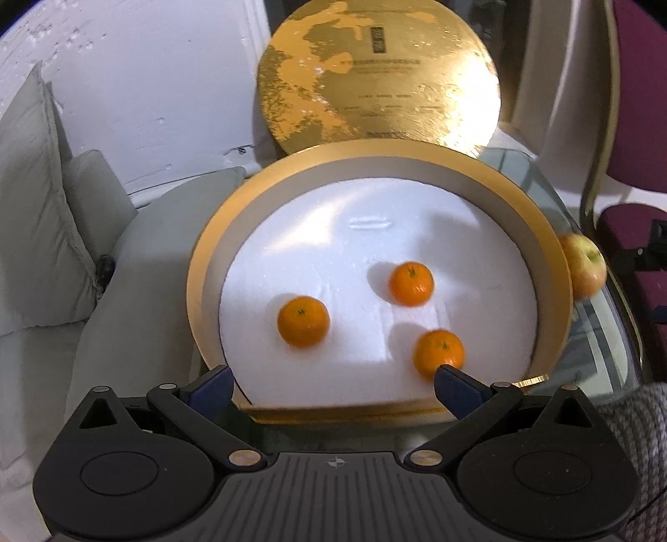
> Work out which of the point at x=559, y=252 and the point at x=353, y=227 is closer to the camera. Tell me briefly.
The point at x=559, y=252 is the nearer one.
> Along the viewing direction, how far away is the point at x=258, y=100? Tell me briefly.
Approximately 41.5 cm.
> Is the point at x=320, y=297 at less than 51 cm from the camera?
yes
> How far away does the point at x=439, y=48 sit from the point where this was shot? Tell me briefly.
Around 32.6 cm.
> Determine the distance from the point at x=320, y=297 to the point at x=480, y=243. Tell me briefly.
Around 18.9 cm.
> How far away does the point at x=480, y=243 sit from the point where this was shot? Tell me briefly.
About 32.3 cm from the camera.
